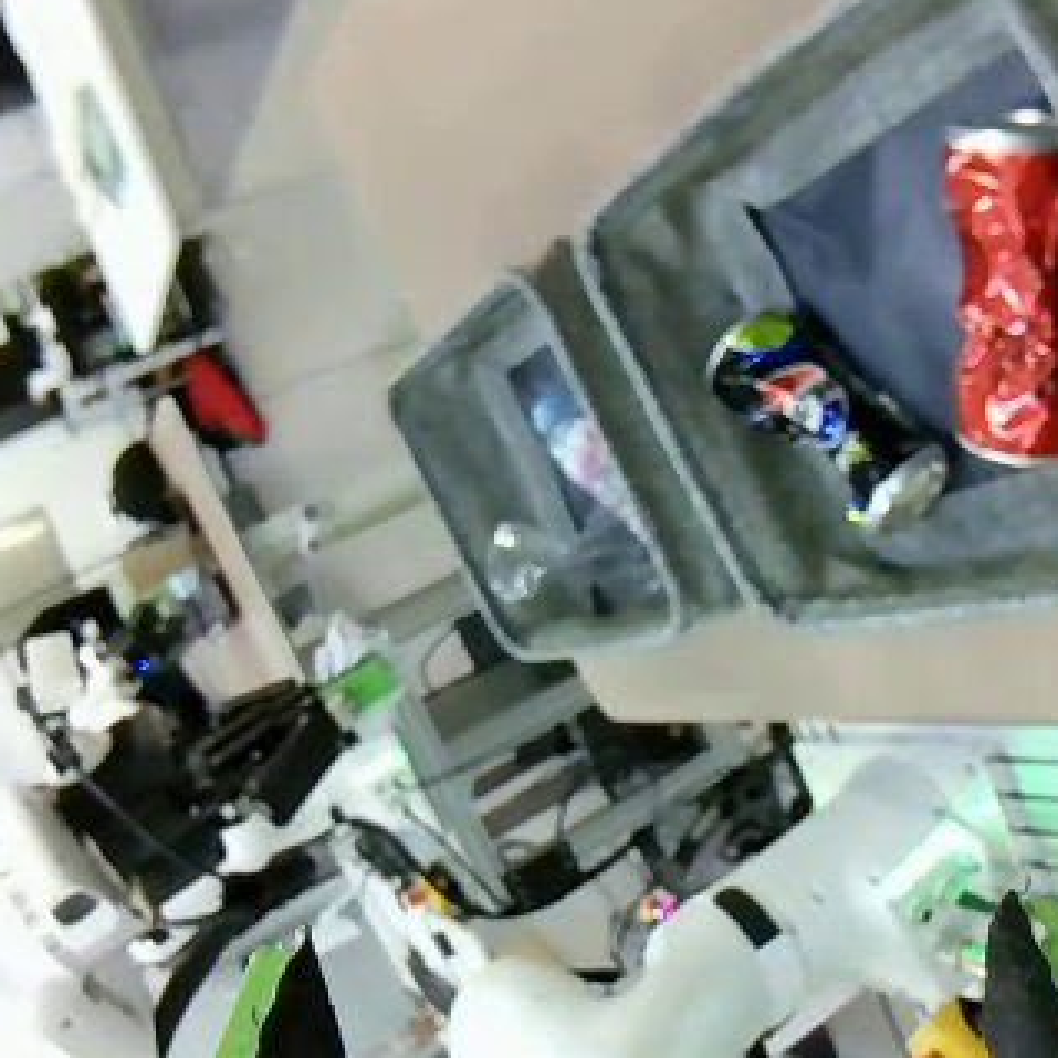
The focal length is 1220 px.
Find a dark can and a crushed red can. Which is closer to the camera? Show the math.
Dark can: pixel (777, 373), depth ~ 53.6 cm
Crushed red can: pixel (1013, 184), depth ~ 37.6 cm
Compare the depths: 37.6 < 53.6
Answer: crushed red can
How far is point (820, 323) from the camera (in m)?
0.556
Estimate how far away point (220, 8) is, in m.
3.495
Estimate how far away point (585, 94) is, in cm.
63.6
